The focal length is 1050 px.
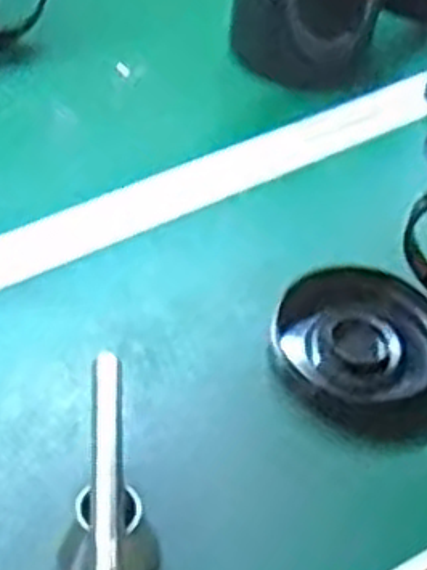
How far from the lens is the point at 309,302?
75.6 cm

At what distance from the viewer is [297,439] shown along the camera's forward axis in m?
0.718

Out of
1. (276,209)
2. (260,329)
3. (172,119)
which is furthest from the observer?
(172,119)

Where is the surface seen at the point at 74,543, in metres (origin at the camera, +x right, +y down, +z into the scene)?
(-0.084, 0.157, 0.626)

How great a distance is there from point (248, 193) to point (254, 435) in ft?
0.762

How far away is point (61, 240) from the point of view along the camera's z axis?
2.630 ft

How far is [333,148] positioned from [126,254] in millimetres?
219

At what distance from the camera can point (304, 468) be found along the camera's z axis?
0.702m

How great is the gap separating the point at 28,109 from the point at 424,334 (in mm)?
394

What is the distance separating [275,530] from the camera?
66.6 cm

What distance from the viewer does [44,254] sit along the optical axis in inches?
31.21

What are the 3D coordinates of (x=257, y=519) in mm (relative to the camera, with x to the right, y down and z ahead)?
(28, 150, 669)

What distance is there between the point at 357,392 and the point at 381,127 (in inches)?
11.46

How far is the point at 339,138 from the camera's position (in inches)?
36.03

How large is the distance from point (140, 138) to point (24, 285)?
0.216 meters

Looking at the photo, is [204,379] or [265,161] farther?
[265,161]

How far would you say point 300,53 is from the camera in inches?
37.32

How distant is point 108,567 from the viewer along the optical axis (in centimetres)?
56.5

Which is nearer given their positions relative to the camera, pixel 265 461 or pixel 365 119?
pixel 265 461

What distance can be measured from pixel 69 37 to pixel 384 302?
0.394 m

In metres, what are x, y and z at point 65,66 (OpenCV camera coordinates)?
(-0.132, -0.194, 0.934)

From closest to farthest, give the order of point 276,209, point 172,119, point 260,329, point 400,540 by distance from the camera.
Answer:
point 400,540, point 260,329, point 276,209, point 172,119
